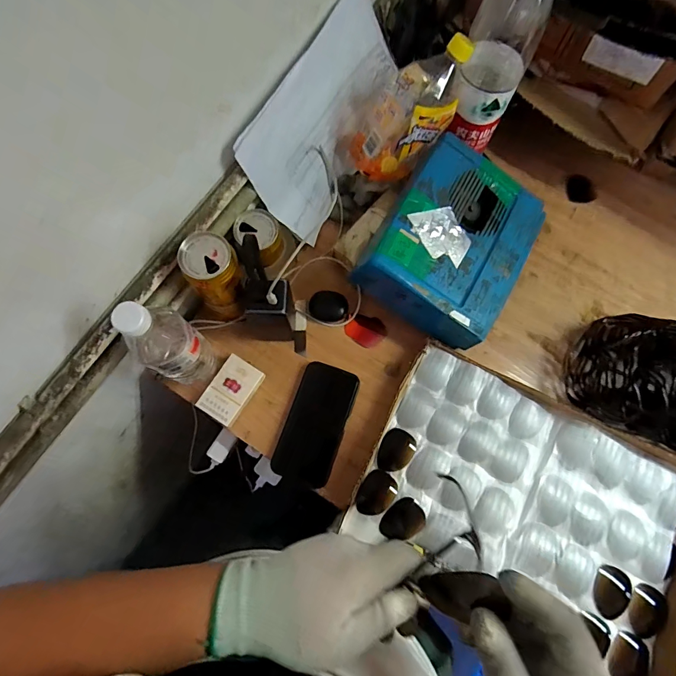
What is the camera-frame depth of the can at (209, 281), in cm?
52.3
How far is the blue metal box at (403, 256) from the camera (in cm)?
58.8
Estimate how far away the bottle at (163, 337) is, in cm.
48.4
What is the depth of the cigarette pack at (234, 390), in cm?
58.4
